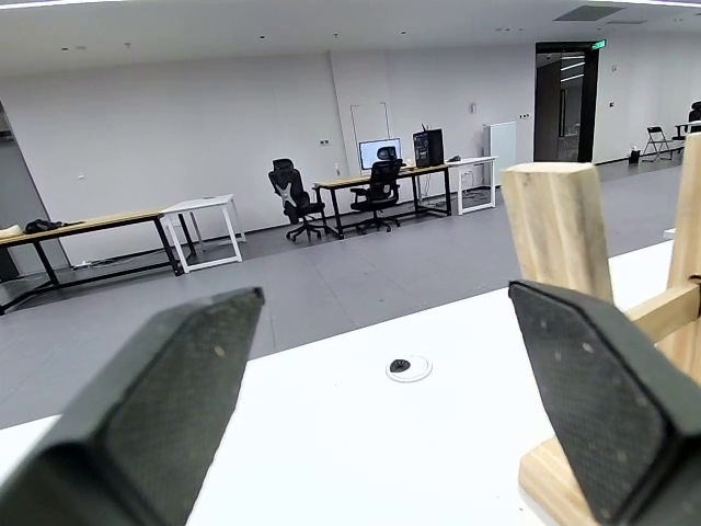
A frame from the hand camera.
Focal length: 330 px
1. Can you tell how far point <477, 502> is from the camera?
Around 0.257 meters
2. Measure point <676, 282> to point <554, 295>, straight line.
Around 0.244 meters
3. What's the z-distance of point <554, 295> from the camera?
Around 0.075 meters
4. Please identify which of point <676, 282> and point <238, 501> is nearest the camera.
Point <676, 282>
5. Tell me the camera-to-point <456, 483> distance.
Around 0.273 meters
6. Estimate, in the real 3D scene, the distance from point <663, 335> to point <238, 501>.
Around 0.342 meters
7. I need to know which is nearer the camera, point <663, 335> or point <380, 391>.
Point <663, 335>
